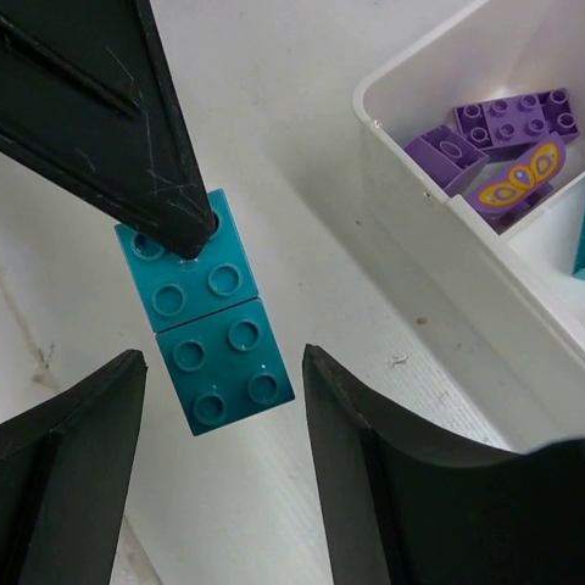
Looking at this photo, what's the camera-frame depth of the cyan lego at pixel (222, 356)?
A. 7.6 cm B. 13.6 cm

B.

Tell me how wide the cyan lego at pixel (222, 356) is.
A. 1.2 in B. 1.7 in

A.

